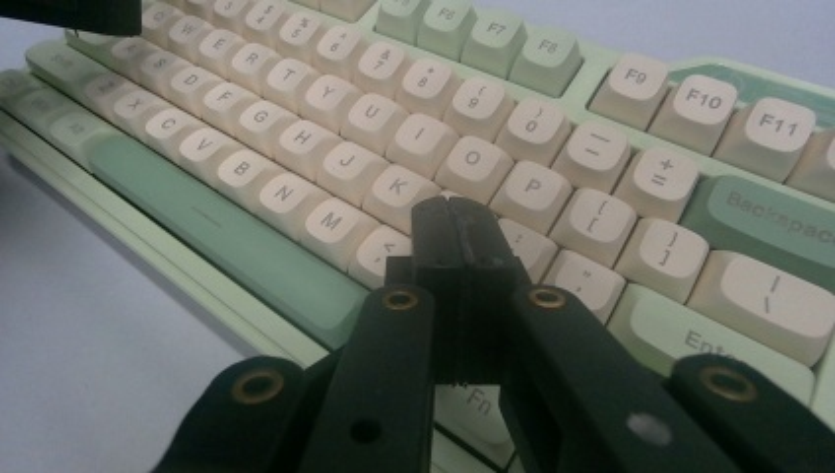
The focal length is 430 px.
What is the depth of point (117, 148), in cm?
14.6
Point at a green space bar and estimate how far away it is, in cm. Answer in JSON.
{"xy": [290, 280], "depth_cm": 11.6}
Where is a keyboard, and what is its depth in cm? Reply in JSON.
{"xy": [247, 133], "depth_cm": 14.2}
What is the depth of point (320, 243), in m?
0.119
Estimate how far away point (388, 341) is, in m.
0.063
